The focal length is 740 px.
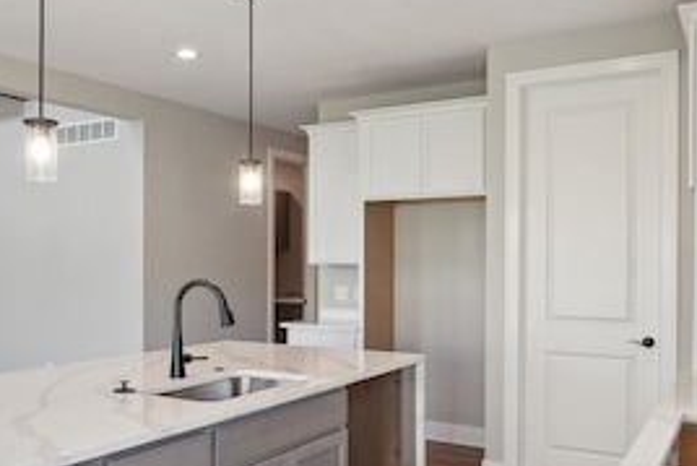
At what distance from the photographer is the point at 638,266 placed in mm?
4182

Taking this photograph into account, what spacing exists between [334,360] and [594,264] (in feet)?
5.71

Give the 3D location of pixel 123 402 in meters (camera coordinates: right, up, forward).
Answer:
(-0.71, -0.53, 2.24)

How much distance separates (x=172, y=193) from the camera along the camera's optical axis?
238 inches

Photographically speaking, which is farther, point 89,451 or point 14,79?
point 14,79

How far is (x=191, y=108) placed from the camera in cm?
626

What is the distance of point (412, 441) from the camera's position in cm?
359

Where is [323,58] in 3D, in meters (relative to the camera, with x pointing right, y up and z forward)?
(-0.18, 1.12, 4.84)

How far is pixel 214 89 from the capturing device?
5.68 metres

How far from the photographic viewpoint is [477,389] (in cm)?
547

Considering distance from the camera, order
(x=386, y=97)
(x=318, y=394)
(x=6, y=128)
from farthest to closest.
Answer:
(x=6, y=128), (x=386, y=97), (x=318, y=394)

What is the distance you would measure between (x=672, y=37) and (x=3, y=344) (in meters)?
6.03

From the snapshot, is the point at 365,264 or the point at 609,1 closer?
the point at 609,1

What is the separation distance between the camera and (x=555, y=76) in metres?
4.38

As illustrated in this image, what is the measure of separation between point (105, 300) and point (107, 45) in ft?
7.78

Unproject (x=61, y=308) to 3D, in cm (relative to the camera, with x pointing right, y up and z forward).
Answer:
(-258, -68, 636)

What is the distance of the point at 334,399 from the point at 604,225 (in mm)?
2101

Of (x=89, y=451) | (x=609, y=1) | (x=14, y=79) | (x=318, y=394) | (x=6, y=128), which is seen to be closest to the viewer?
(x=89, y=451)

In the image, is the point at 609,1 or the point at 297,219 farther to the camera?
the point at 297,219

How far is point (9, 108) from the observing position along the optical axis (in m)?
6.78

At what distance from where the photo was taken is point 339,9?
3.94m

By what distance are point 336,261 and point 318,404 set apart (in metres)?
2.69

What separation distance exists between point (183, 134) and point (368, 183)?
1897mm
